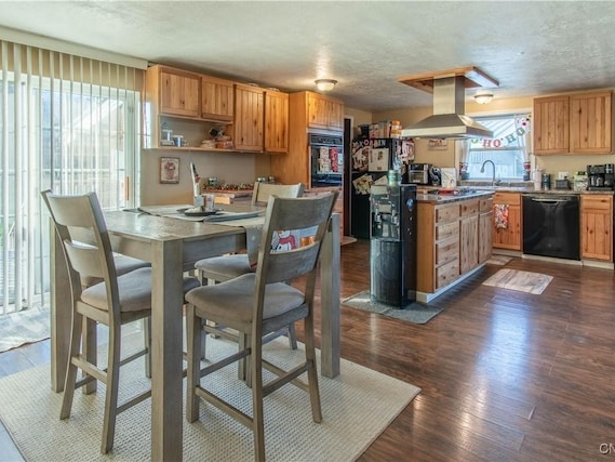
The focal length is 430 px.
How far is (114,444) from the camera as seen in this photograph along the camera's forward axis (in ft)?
5.80

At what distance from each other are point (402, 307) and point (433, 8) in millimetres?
2284

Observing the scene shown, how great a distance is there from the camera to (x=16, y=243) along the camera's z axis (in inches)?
137

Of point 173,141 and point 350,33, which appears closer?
point 350,33

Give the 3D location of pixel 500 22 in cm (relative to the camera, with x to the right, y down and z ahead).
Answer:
(144, -155, 322)

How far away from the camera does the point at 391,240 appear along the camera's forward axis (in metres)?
3.65

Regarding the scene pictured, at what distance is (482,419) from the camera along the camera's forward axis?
2.03 m

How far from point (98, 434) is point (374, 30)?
3.26m

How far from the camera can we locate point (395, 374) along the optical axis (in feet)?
8.08

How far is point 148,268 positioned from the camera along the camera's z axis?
2319 mm

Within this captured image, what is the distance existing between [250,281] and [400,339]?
56.1 inches

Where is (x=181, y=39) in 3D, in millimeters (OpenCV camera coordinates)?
(-1070, -1618, 3598)

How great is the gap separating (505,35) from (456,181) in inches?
141

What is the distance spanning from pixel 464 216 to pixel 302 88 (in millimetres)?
2730

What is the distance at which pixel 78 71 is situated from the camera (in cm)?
380

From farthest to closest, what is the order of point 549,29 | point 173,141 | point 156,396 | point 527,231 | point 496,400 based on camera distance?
point 527,231 → point 173,141 → point 549,29 → point 496,400 → point 156,396

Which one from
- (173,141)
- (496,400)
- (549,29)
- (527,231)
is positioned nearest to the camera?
(496,400)

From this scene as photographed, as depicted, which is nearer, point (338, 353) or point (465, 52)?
point (338, 353)

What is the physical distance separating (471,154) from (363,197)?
1850mm

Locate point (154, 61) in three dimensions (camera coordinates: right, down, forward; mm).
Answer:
(-1555, -1718, 4299)

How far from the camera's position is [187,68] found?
15.0 ft

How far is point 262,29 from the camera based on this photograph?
3363 millimetres
